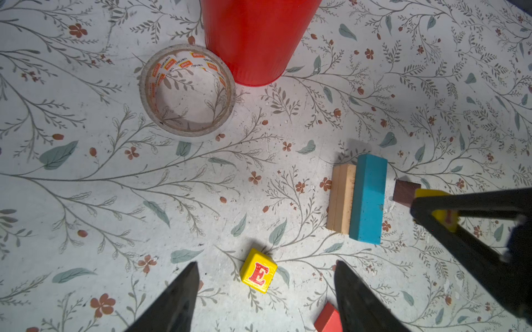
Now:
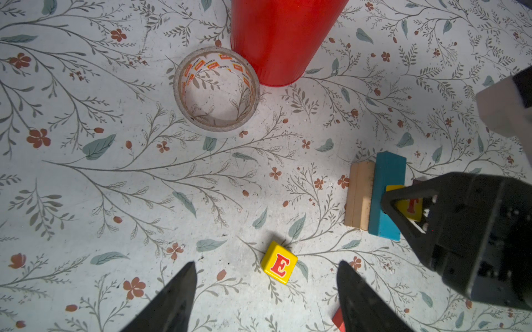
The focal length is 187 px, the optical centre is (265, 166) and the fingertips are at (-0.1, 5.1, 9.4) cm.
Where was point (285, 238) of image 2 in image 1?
[265, 244]
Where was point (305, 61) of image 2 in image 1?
[284, 60]
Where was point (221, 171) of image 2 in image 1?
[197, 177]
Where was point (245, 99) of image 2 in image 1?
[221, 100]
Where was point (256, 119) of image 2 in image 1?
[233, 121]
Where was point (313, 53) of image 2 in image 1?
[293, 51]
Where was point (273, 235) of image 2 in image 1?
[252, 242]
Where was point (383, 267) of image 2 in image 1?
[365, 269]
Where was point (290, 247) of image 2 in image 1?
[270, 254]
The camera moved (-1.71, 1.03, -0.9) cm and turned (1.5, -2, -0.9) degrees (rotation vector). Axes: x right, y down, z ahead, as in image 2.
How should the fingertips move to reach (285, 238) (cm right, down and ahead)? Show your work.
Match in image 1: (265, 244)
Lens distortion: small
With the camera's turn undone = (265, 244) rotated by (-1.5, 2, 0.9) degrees = (270, 250)
Disparity in x = 270 - 285 = -15 px
Pixels from centre = 270 - 265 = 5 px
Depth = (focal length * move right - pixels from centre * move ahead) / disparity = (187 * (-1.71) - 5 * (-0.9)) / (-15) = (-319.77 - (-4.5)) / (-15) = -315.27 / (-15) = 21.0 cm
Right of the camera ≈ 2.2 cm
Down from the camera ≈ 7.6 cm
From the fingertips = (right, down, depth) - fingertips = (2.2, 7.6, 21.0) - (-0.1, 5.1, 9.4) = (2.3, 2.5, 11.6) cm
Would closing now pinch that exact spot? no
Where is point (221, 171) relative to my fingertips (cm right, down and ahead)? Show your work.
Match in image 1: (197, 177)
Lens distortion: small
With the camera's turn undone = (197, 177) rotated by (-1.5, 2, 0.9) degrees = (204, 181)
Disparity in x = 204 - 221 = -17 px
Pixels from centre = 204 - 265 = -61 px
Depth = (focal length * move right - pixels from centre * move ahead) / disparity = (187 * (-1.71) - (-61) * (-0.9)) / (-17) = (-319.77 - 54.9) / (-17) = -374.67 / (-17) = 22.0 cm
Right of the camera = (x - centre x) * depth / focal length = (221 - 265) * 22.0 / 187 = -5.2 cm
Down from the camera = (y - centre y) * depth / focal length = (171 - 166) * 22.0 / 187 = 0.6 cm
From the fingertips = (right, down, depth) - fingertips = (-5.2, 0.6, 22.0) - (-0.1, 5.1, 9.4) = (-5.1, -4.5, 12.6) cm
Would closing now pinch that exact spot? no
